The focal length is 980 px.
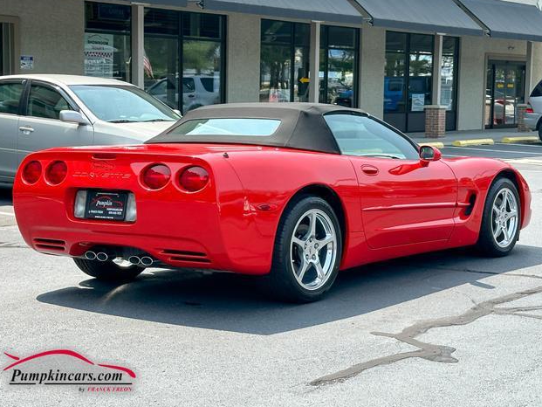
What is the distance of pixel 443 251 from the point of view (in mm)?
8768

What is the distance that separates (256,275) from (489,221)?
274 centimetres

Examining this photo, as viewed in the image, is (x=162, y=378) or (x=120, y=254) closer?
(x=162, y=378)

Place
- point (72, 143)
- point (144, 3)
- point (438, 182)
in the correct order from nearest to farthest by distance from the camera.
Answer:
1. point (438, 182)
2. point (72, 143)
3. point (144, 3)

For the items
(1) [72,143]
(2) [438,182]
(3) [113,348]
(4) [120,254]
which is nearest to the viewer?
(3) [113,348]

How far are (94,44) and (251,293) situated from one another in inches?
557

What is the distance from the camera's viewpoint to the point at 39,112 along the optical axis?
12026mm

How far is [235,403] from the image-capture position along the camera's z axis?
4.43 meters

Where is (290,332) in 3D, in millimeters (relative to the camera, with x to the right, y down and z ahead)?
(112, 750, 5720)

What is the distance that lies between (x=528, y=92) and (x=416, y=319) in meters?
27.3

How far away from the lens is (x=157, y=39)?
21384 mm

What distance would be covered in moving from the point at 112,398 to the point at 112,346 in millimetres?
874

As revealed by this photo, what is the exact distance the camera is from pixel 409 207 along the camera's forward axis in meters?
7.24

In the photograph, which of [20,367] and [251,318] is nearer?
[20,367]

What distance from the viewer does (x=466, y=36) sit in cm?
2891

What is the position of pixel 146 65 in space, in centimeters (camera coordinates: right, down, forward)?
(-268, -297, 2109)

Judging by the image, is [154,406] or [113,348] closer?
[154,406]

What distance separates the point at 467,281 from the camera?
738 cm

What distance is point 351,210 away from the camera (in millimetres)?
6712

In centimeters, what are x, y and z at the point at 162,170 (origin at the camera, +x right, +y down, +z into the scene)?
(-66, -20, 601)

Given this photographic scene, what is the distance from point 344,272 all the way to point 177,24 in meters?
15.0

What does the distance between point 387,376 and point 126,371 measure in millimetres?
1296

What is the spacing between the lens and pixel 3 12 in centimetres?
1816
